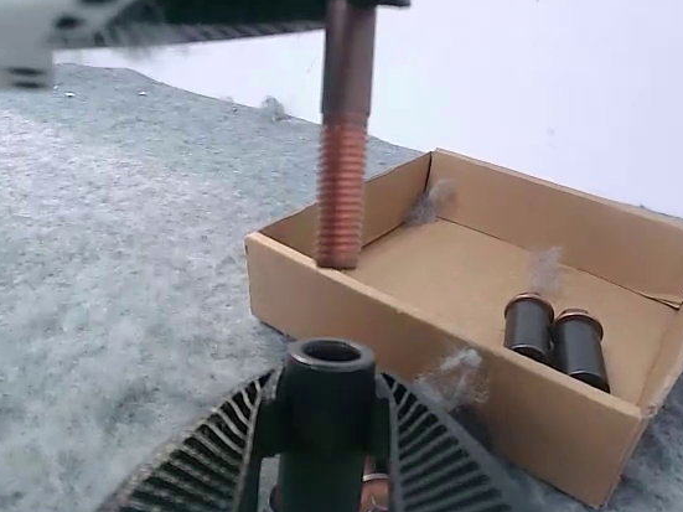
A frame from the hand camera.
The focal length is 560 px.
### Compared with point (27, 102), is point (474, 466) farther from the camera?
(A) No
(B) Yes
A

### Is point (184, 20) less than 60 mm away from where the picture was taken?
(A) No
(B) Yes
A

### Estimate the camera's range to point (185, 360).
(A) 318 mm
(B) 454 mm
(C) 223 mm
C

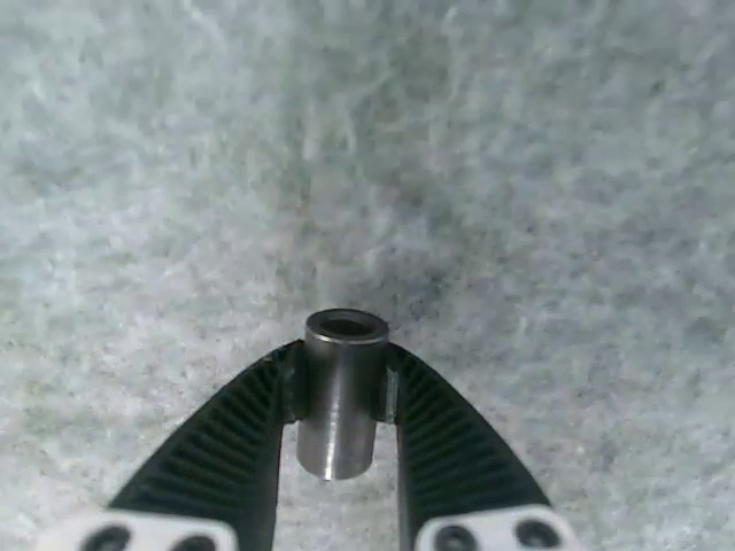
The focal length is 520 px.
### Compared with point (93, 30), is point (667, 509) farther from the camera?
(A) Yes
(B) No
A

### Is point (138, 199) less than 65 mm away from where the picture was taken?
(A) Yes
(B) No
B

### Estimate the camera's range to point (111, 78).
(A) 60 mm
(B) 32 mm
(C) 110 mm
C

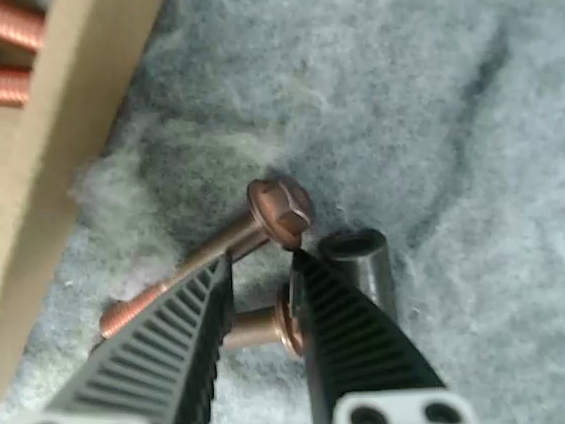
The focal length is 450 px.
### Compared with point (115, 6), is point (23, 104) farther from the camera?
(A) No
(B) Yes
B

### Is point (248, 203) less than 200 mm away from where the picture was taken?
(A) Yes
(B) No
A

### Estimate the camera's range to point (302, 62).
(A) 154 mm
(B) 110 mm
B

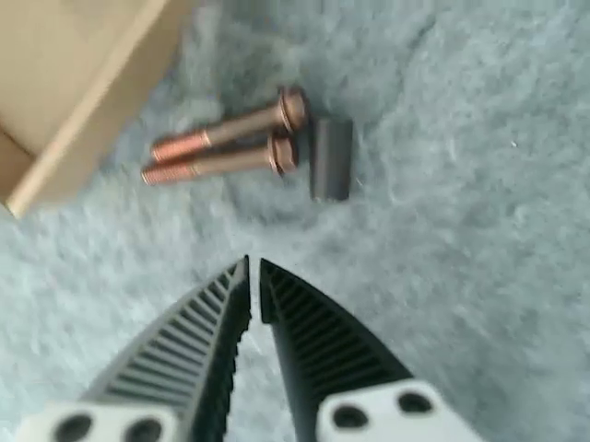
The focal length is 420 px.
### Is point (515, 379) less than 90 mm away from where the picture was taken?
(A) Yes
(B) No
B

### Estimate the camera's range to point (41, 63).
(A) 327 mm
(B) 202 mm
B

